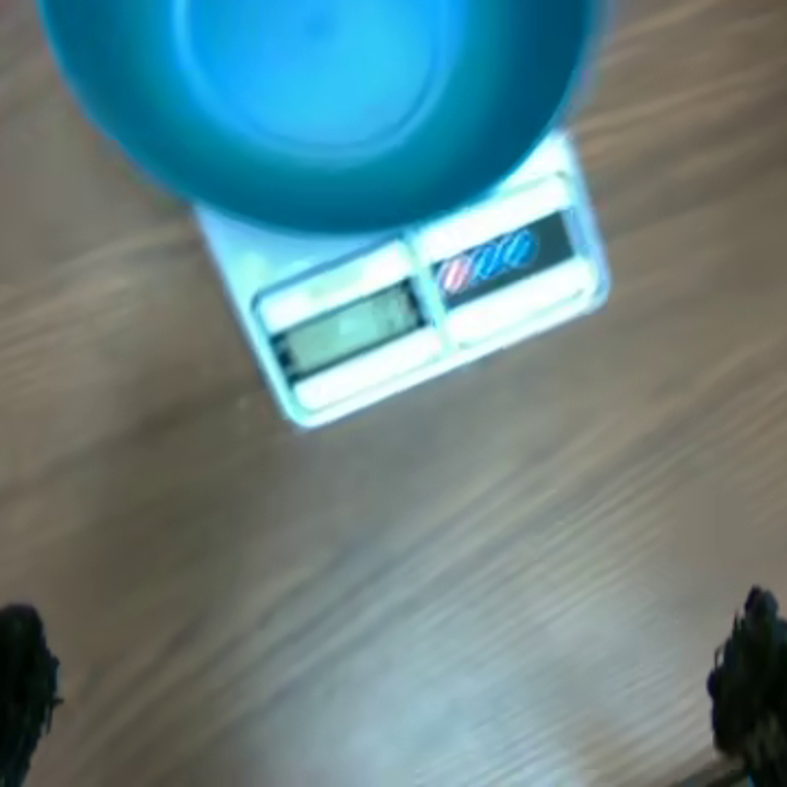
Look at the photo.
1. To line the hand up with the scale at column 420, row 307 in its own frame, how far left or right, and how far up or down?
The in-plane displacement from the gripper axis to the scale at column 420, row 307 amounts to 1cm right and 3cm down.
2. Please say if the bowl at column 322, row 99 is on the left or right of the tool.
With respect to the fingers, the bowl at column 322, row 99 is located on the left.
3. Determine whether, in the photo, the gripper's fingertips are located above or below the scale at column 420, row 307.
In the photo, the gripper's fingertips are below the scale at column 420, row 307.
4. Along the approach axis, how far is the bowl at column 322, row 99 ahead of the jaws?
The remaining forward travel before the fingers are even with the bowl at column 322, row 99 is 23cm.
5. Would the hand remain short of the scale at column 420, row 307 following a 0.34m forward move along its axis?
no
